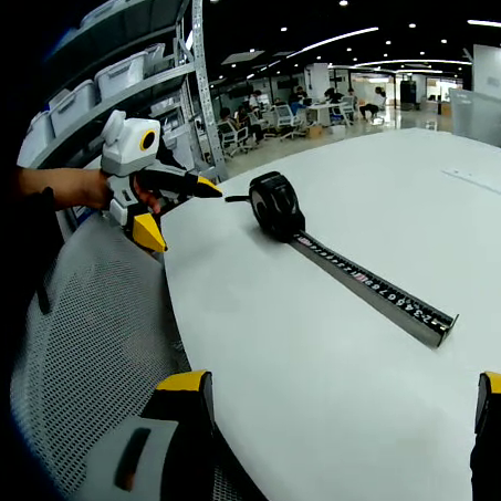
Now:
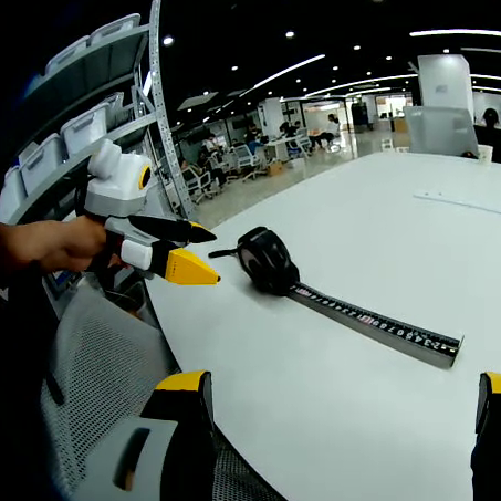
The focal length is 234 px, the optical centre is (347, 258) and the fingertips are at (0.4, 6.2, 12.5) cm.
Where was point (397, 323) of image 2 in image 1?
[391, 286]
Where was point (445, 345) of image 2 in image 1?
[436, 320]
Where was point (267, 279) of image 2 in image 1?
[271, 222]
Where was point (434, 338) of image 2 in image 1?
[426, 311]
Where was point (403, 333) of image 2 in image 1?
[394, 298]
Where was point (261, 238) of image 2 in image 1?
[272, 181]
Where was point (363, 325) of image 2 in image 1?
[356, 283]
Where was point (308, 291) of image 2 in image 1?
[309, 241]
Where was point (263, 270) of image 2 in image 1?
[269, 213]
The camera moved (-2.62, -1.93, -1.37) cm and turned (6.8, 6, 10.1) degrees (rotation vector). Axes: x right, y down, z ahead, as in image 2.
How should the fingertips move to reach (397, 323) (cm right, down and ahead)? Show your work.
In image 1: (391, 286)
Lens distortion: small
Corrected for the turn = (391, 286) rotated by (-6.8, -6, -10.1) degrees = (373, 308)
Shift in x = 373 - 397 = -24 px
Pixels from centre = 373 - 347 = 26 px
Depth = (focal length * move right - pixels from centre * move ahead) / shift = (234 * (-2.62) - 26 * (-1.37)) / (-24) = (-613.08 - (-35.62)) / (-24) = -577.46 / (-24) = 24.1 cm
Right of the camera: about 5.4 cm
Down from the camera: about 6.9 cm
Offset = (right, down, depth) - fingertips = (5.4, 6.9, 24.1) - (0.4, 6.2, 12.5) = (5.0, 0.7, 11.6) cm
Is that point where the fingertips would close? no
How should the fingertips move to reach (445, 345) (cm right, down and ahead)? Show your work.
In image 1: (436, 320)
Lens distortion: too large to triangulate
Estimated depth: about 19.9 cm
Right of the camera: about 9.3 cm
Down from the camera: about 8.2 cm
Offset = (right, down, depth) - fingertips = (9.3, 8.2, 19.9) - (0.4, 6.2, 12.5) = (8.9, 2.0, 7.4) cm
Is that point where the fingertips would close? no
